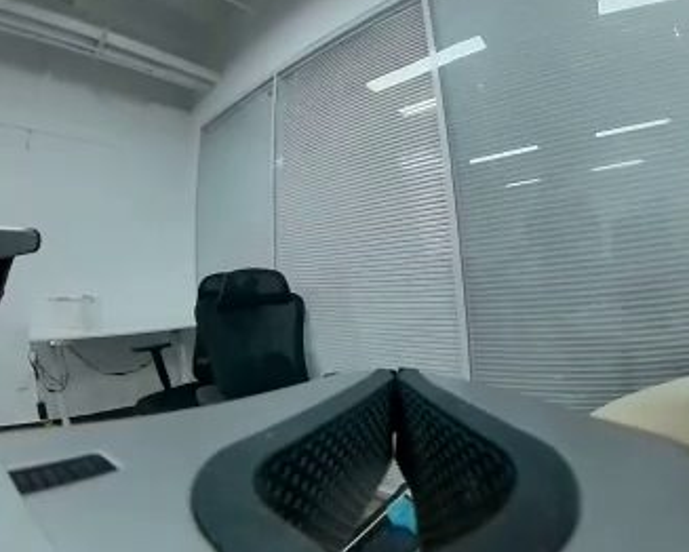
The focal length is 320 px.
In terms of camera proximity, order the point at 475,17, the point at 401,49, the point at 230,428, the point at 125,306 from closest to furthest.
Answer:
the point at 230,428, the point at 475,17, the point at 401,49, the point at 125,306

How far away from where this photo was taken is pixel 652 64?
577 millimetres

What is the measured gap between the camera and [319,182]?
159.4 cm

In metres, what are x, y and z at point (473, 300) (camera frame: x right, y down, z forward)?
(0.456, 0.097, 1.091)

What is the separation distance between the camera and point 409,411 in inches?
4.00

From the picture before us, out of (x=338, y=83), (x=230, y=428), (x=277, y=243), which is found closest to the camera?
(x=230, y=428)

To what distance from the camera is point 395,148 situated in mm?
1272

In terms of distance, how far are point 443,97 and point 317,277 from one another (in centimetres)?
103.2

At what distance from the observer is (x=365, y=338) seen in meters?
1.44

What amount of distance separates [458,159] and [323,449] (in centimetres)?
119.1

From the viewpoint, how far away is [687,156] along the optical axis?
0.57 m

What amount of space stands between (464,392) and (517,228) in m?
1.04

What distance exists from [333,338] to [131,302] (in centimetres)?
170.8

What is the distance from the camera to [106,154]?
221.8 centimetres

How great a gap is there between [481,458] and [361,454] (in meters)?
0.04

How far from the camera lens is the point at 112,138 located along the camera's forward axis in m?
2.25

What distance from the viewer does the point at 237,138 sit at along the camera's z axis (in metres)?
2.17

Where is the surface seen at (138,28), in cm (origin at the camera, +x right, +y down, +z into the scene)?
(-192.7, -204.1, 210.3)

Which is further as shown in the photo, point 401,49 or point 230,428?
point 401,49

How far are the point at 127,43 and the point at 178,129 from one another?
0.87 m

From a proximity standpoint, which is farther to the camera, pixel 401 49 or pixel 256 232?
pixel 256 232

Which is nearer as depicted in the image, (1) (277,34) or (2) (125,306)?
(1) (277,34)

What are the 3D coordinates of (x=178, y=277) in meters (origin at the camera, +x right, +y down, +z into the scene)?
(-1.349, 0.037, 2.531)
